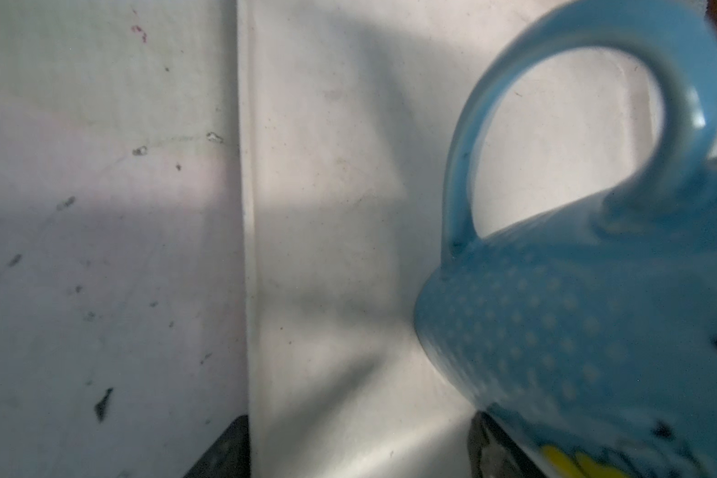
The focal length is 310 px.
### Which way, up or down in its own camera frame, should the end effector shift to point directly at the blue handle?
up

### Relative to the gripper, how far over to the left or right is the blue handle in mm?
47 to the right

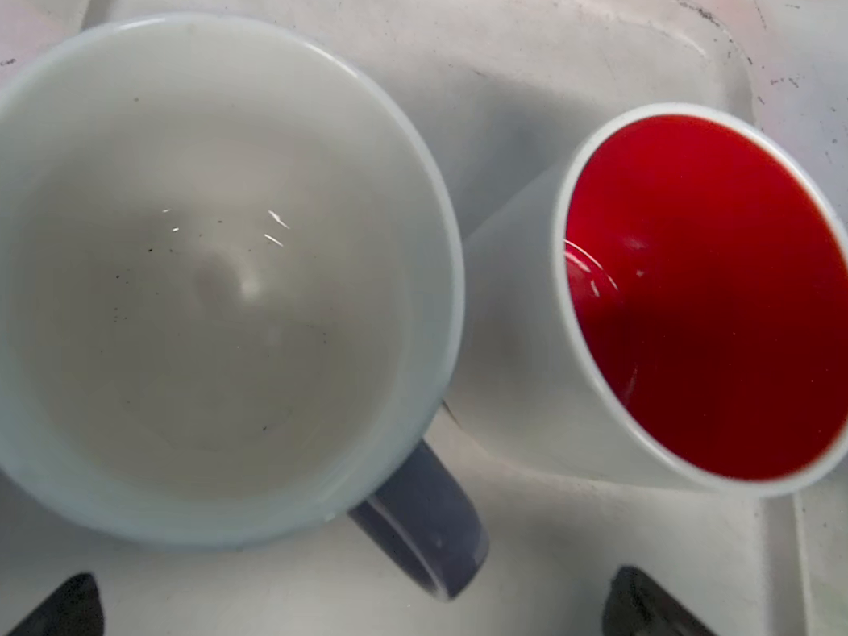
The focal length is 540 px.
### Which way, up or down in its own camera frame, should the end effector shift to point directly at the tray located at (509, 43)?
up

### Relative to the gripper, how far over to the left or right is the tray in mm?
68 to the right

